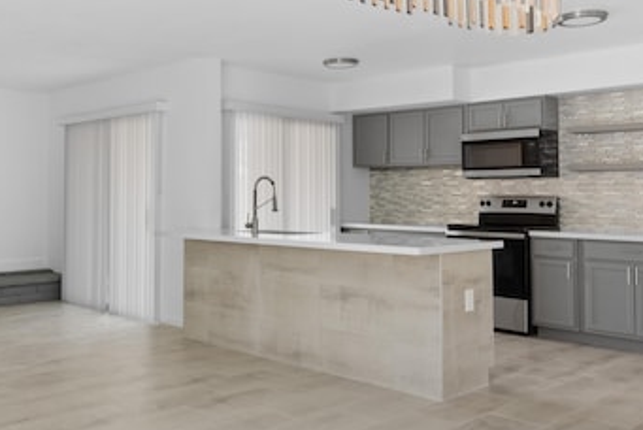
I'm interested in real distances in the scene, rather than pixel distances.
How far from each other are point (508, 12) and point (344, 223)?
211 inches

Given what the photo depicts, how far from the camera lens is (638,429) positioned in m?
3.85

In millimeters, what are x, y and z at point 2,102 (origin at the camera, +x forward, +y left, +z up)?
(7861, 3784, 1340)

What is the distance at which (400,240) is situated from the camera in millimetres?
4842

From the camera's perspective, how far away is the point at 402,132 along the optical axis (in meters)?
7.77

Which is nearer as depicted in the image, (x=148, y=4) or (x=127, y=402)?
(x=127, y=402)

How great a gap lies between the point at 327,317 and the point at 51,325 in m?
3.02

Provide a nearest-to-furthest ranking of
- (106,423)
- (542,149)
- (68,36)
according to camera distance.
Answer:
(106,423), (68,36), (542,149)

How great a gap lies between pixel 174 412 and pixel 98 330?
2.62m

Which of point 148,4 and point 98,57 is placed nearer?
point 148,4

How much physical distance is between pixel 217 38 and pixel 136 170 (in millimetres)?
1901

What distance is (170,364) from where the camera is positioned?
492 centimetres

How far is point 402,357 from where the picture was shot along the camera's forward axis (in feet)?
14.5

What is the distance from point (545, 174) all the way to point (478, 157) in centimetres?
66

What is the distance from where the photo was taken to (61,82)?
7461 millimetres

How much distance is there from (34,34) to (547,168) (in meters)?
4.72

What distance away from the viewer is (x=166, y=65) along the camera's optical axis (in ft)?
21.8

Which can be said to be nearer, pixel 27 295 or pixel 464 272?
pixel 464 272

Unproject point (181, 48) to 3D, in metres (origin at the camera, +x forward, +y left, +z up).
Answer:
(5.94, 1.22, 1.44)

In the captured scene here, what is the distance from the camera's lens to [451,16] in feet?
8.93

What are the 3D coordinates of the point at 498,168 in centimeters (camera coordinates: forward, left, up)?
(697, -168, 43)

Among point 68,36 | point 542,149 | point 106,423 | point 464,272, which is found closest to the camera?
point 106,423

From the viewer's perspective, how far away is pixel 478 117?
7.18m
